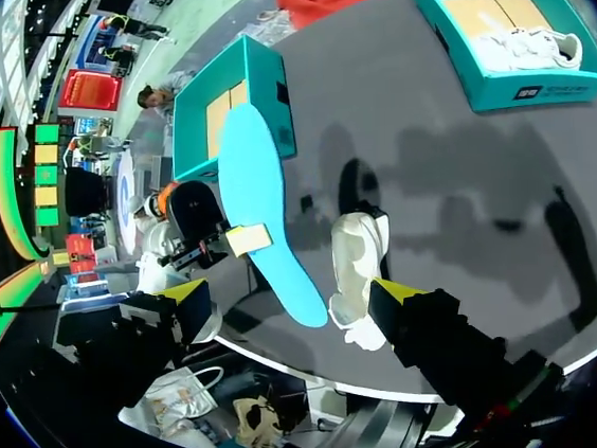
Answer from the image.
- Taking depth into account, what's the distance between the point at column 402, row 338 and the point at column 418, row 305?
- The point at column 402, row 338 and the point at column 418, row 305 sit about 0.015 meters from each other.
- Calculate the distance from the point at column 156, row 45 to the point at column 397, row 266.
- Between the point at column 156, row 45 and the point at column 397, row 266, the distance is 5.551 meters.
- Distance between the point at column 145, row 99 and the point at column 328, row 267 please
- From the point at column 145, row 99 to the point at column 328, row 267 it is 1.976 meters.
